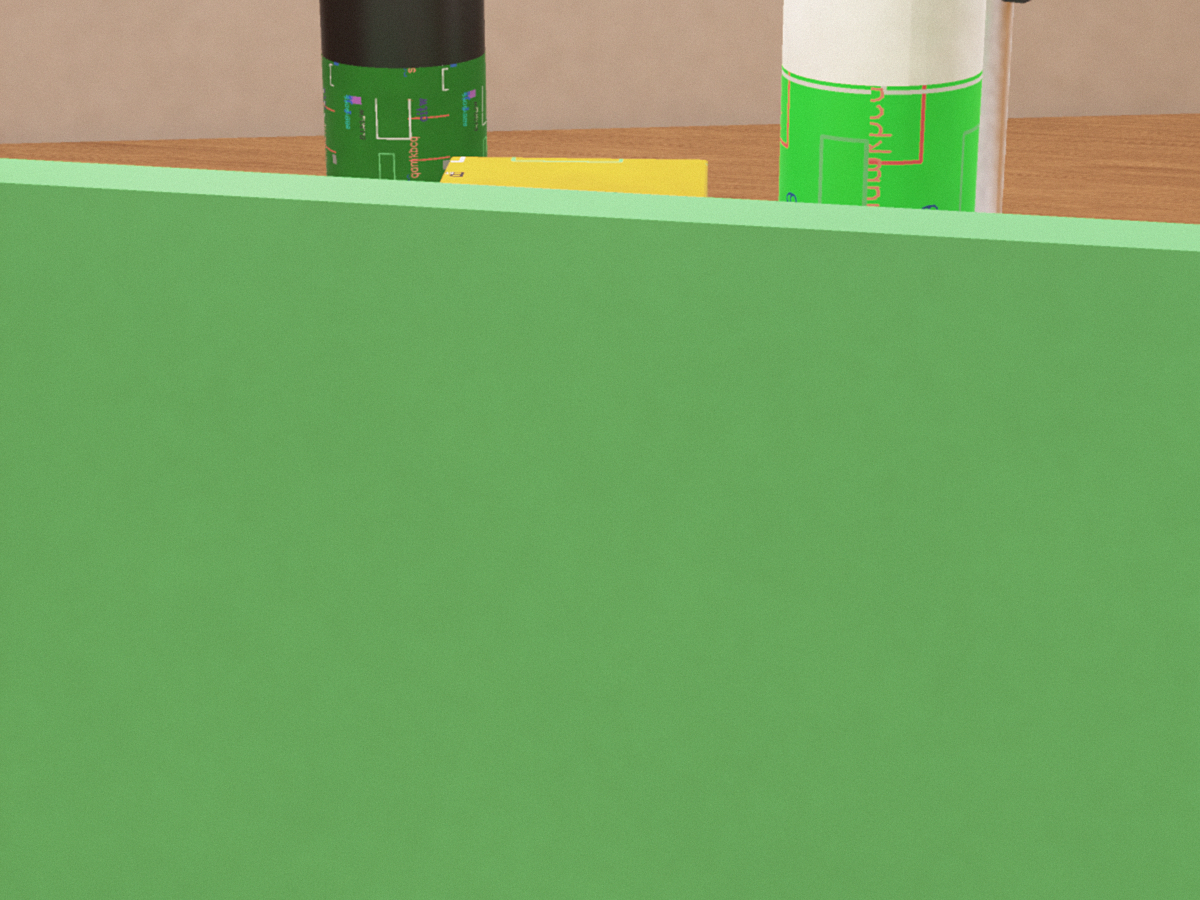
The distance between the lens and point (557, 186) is 87.2 cm.
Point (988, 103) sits 122.1 cm from the camera.
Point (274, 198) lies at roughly 50.1 cm from the camera.
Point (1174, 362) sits 47.1 cm from the camera.
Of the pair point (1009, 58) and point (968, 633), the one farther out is point (1009, 58).
